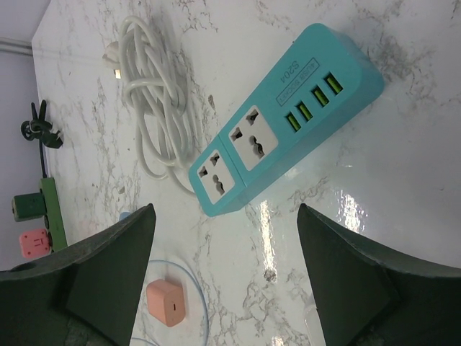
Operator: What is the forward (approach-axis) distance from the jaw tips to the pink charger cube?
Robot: 0.014m.
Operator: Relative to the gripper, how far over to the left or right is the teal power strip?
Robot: Right 0.039m.
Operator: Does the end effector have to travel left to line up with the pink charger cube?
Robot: Yes.
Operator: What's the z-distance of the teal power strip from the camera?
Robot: 0.173m.
